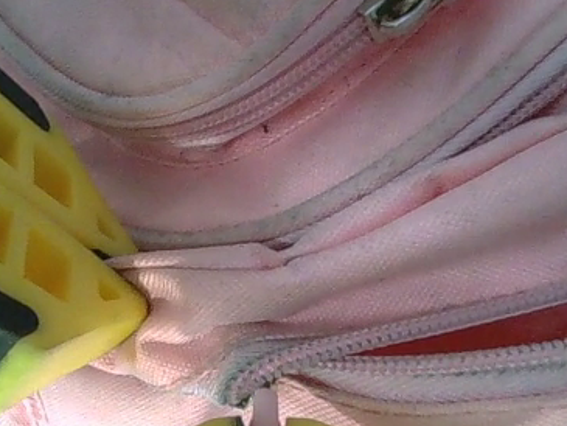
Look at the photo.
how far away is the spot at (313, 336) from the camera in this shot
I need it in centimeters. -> around 10.0 cm
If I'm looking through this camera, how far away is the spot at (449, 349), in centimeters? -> around 10.0 cm
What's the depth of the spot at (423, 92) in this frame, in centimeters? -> around 10.2 cm
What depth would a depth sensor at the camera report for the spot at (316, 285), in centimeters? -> around 9.8 cm
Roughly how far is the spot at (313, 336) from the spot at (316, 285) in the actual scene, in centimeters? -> around 0.9 cm
